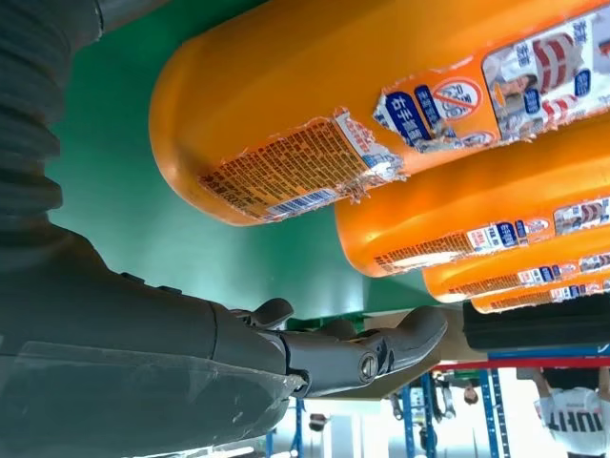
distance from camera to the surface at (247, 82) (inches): 5.8
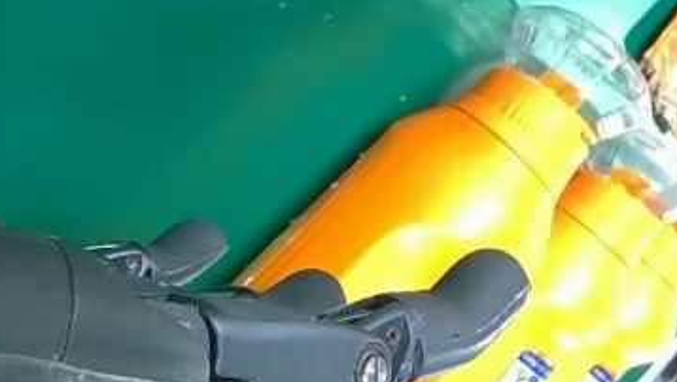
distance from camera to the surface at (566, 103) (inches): 11.7
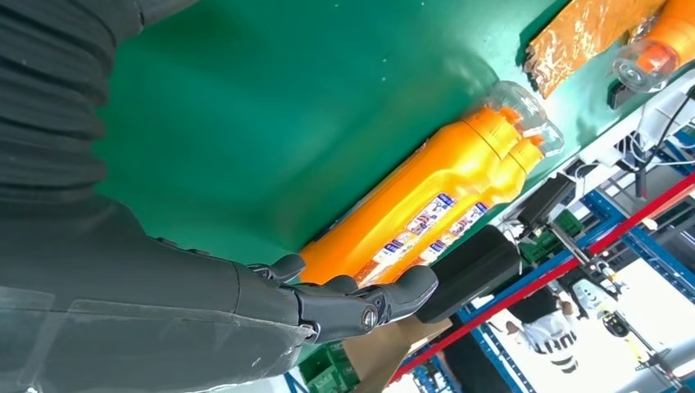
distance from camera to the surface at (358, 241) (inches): 13.9
